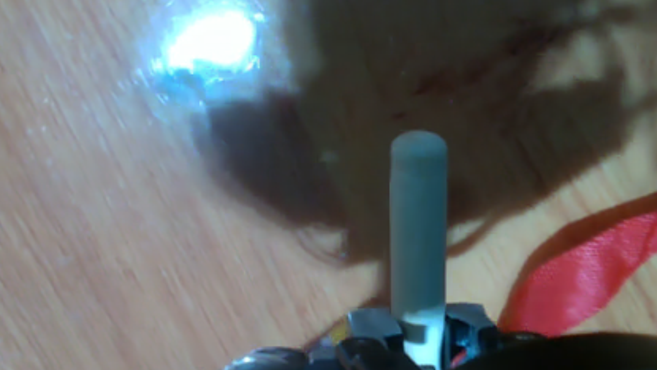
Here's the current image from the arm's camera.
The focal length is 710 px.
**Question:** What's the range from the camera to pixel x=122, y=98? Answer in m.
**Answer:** 0.241

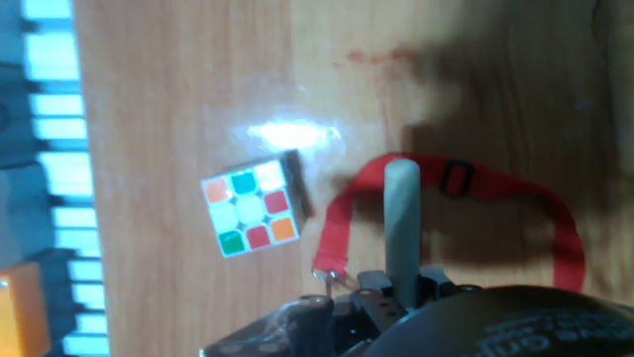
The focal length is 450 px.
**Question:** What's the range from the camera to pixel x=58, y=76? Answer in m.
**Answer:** 0.347

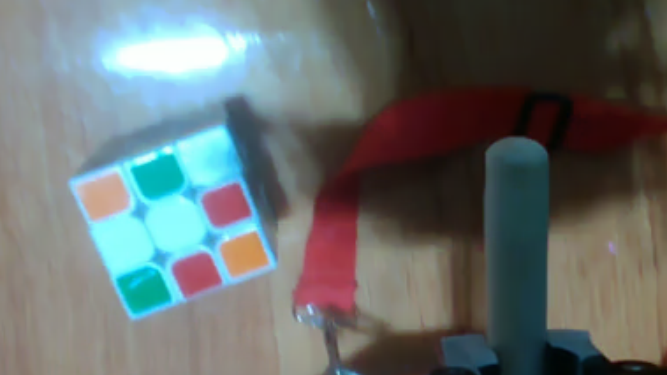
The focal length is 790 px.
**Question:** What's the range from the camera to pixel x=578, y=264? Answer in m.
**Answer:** 0.353

